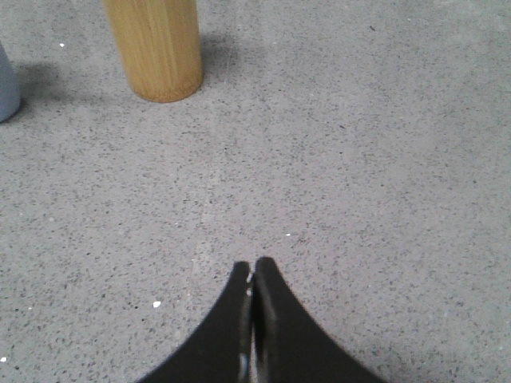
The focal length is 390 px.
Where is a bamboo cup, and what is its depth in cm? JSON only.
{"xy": [156, 48], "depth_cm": 34.1}
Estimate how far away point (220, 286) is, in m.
0.290
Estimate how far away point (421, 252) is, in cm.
31.0
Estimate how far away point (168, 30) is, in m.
0.335
